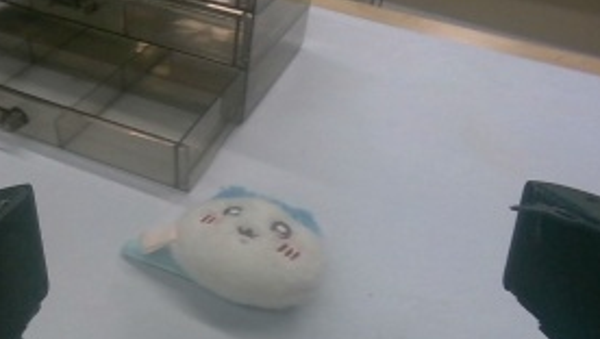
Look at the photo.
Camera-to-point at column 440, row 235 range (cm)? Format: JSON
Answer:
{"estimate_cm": 25.0}
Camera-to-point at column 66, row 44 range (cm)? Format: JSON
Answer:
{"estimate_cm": 32.9}
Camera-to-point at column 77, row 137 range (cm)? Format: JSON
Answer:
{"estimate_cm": 23.8}
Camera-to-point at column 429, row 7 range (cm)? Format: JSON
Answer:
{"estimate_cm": 138.4}
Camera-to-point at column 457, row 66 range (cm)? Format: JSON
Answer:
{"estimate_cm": 42.0}
